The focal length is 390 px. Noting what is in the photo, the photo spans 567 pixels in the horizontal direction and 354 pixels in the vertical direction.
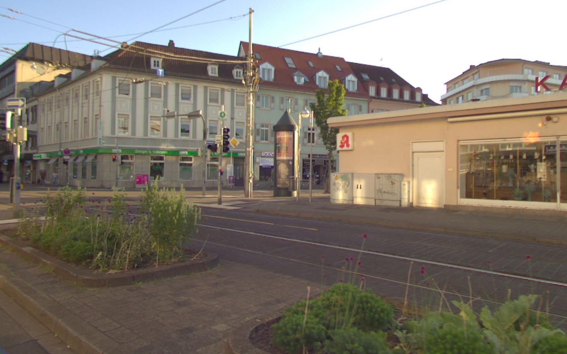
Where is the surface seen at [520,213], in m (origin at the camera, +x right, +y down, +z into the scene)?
(8.29, 1.24, 13.15)

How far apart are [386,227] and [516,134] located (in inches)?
263

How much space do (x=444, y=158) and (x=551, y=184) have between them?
12.2ft

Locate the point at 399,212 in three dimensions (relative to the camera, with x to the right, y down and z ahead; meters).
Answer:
(4.30, 1.28, 14.10)

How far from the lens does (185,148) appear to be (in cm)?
4081

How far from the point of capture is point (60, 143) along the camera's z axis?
46186mm

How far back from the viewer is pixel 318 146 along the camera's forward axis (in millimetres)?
46571

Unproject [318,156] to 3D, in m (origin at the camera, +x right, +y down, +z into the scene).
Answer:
(4.28, -2.42, 46.15)

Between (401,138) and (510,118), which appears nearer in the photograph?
(510,118)

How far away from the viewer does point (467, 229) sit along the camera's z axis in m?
9.39

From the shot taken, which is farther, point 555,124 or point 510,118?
point 510,118

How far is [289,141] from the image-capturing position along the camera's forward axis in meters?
23.9

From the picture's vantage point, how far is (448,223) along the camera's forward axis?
1138 centimetres

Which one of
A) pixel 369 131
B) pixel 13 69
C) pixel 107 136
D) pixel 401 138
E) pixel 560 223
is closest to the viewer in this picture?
pixel 560 223

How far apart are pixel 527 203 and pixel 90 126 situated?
39289 millimetres

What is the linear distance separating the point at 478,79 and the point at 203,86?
159 ft

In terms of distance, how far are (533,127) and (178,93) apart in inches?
1358

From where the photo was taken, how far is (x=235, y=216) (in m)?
13.2

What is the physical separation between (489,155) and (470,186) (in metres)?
1.46

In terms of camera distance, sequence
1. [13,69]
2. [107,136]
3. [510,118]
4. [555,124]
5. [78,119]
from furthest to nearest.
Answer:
1. [13,69]
2. [78,119]
3. [107,136]
4. [510,118]
5. [555,124]

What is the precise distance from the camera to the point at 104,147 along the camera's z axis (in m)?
38.0

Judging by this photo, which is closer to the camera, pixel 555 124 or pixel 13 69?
pixel 555 124

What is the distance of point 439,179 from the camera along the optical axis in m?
15.3
